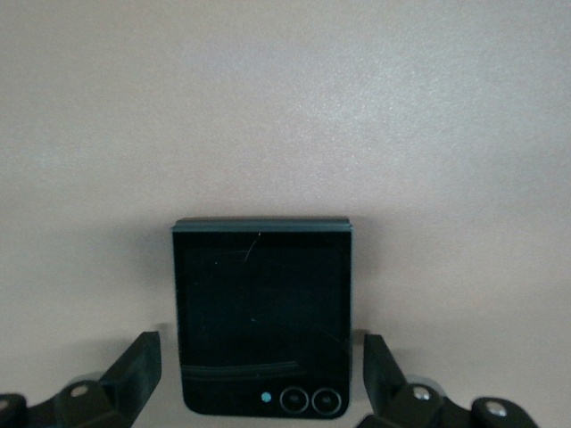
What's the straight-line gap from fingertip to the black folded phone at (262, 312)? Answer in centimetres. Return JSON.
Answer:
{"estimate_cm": 3.2}
